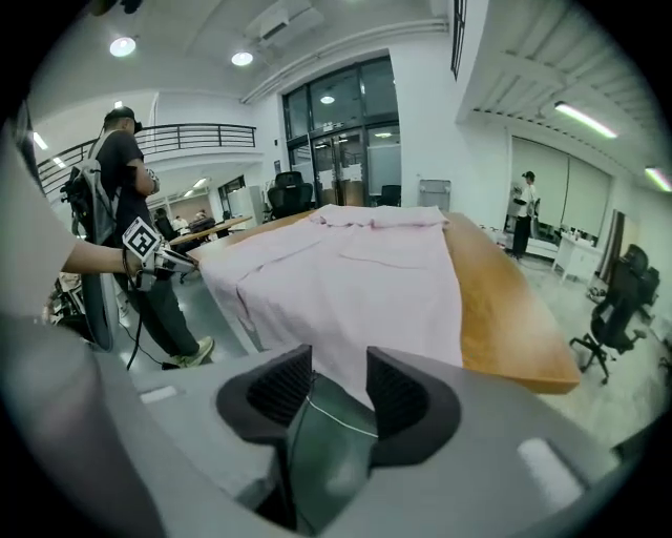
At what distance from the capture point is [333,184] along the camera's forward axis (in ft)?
14.169

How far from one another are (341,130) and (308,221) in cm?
451.8

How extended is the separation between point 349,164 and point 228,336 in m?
4.566

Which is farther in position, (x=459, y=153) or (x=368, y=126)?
(x=368, y=126)

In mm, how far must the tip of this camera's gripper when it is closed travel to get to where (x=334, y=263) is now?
192

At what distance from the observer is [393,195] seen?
11.604 ft

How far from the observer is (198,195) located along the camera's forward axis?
15.716 ft

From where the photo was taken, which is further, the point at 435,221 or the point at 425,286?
the point at 435,221

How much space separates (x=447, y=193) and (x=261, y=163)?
230.28 inches

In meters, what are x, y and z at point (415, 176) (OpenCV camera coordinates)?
(1.732, -2.064, 3.001)

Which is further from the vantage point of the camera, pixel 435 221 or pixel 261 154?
pixel 261 154

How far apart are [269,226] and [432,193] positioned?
3526 mm

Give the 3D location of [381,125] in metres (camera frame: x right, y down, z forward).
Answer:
(1.103, -3.544, 3.033)

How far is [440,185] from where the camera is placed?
9.096ft

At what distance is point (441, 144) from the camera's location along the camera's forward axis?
242.2cm

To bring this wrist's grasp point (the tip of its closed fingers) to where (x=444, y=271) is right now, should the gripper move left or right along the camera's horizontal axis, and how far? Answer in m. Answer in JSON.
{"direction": "right", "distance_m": 0.173}

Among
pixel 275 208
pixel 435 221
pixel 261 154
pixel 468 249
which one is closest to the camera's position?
pixel 468 249

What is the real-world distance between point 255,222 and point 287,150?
2809mm

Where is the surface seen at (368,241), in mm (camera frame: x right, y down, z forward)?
(72, -65, 360)

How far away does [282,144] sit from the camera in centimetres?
417.4

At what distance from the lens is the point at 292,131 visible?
4141 mm

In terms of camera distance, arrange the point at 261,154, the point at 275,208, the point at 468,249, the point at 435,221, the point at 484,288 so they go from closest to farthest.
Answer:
the point at 484,288, the point at 468,249, the point at 435,221, the point at 275,208, the point at 261,154

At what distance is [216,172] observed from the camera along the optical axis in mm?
4307

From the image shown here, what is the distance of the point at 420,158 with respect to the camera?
9.099ft

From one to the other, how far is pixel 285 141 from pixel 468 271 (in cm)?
606.5

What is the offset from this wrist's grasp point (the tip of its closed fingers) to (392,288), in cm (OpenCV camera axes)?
(8.1, -2.7, 9.9)
